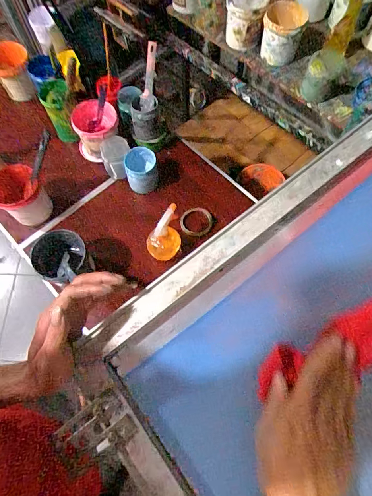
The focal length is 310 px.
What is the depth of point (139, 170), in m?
0.839
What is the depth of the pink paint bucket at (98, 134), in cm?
92.0
